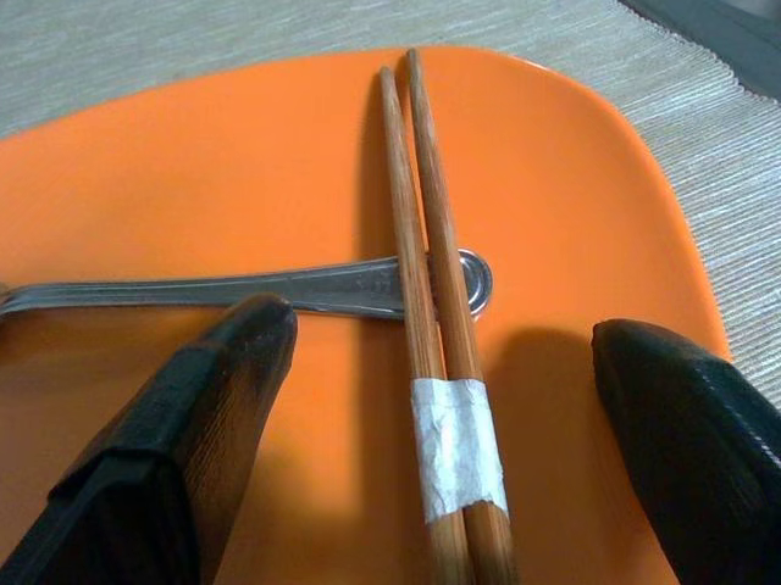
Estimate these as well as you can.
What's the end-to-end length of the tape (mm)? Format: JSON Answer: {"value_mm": 21}
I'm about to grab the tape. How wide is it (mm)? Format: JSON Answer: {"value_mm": 13}
